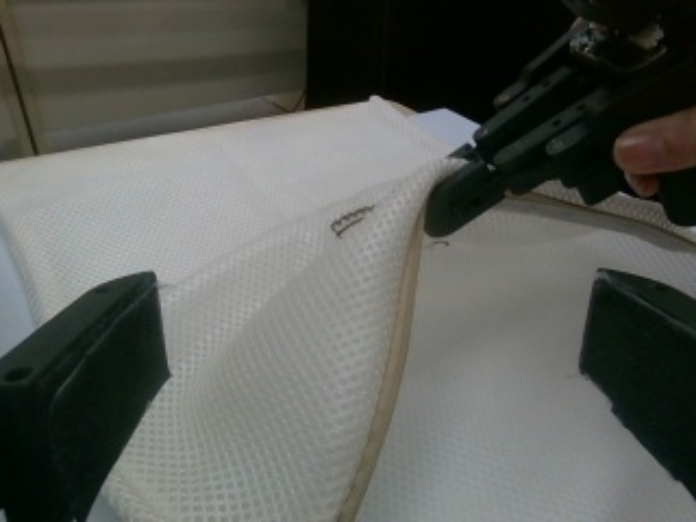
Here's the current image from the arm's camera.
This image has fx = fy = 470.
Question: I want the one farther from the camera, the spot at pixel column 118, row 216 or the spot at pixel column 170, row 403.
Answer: the spot at pixel column 118, row 216

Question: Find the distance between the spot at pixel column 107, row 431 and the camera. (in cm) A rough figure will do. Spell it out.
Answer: seven centimetres

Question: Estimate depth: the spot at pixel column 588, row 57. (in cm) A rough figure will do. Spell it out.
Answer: nineteen centimetres

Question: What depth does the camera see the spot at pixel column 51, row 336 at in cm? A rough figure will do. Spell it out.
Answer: seven centimetres

